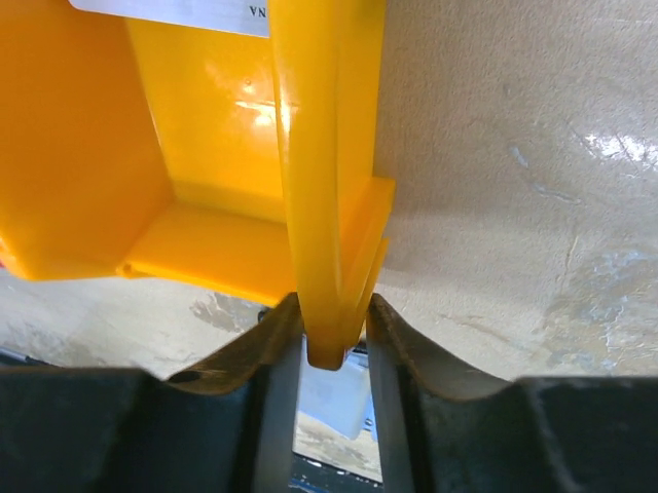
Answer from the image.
Q: Relative to the gripper, how far over to the left or right is the yellow bin at (206, 154)?
(A) 6 centimeters to the right
(B) 6 centimeters to the left
A: (B) 6 centimeters to the left
Q: Forward gap along the gripper's axis between gripper tips and the yellow bin at (206, 154)?
(A) 43 centimeters
(B) 12 centimeters
(C) 23 centimeters
(D) 6 centimeters
A: (D) 6 centimeters
